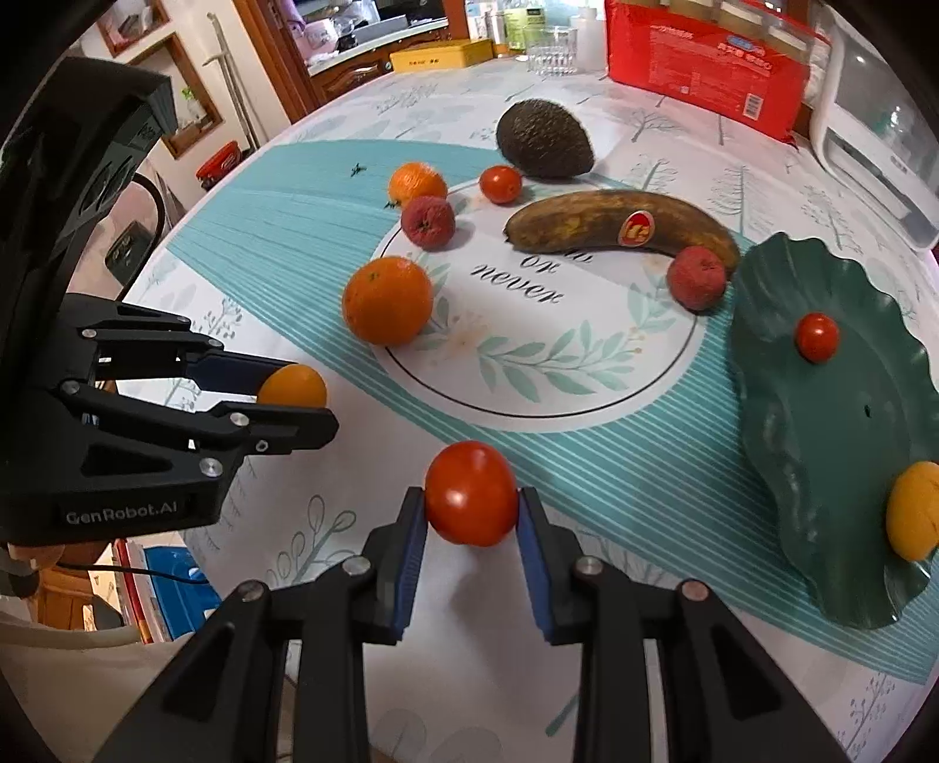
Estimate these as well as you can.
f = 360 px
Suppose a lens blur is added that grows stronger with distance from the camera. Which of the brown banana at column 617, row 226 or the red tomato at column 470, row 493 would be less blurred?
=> the red tomato
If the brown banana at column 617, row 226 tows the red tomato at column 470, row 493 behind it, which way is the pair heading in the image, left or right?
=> right
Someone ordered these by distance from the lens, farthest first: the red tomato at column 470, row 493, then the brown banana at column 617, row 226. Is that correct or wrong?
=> wrong
